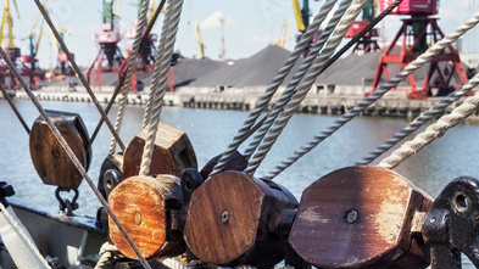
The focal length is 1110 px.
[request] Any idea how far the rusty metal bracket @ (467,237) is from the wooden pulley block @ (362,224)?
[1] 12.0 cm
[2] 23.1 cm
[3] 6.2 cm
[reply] [2]
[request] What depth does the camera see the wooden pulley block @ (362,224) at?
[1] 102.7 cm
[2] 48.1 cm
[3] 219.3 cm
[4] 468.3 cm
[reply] [3]
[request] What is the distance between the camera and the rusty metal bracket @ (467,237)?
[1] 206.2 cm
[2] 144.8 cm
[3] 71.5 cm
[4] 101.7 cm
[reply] [1]
